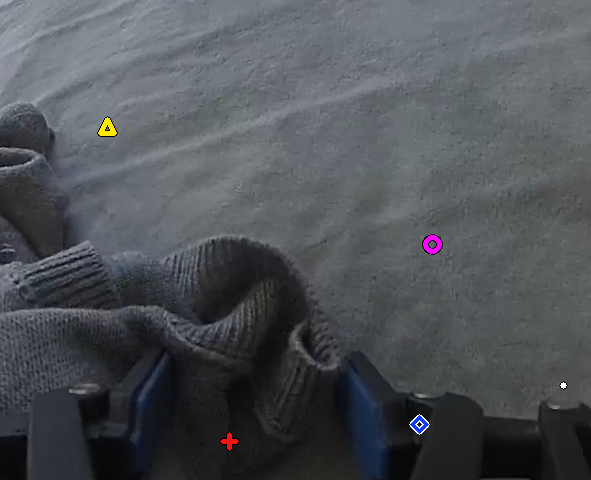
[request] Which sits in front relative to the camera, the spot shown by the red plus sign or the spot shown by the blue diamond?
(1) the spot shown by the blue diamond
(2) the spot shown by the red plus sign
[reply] 1
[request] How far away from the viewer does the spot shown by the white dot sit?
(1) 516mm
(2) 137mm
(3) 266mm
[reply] 2
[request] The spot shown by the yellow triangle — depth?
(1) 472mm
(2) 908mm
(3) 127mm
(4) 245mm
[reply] 4
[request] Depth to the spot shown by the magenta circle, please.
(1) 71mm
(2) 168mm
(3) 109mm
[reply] 2
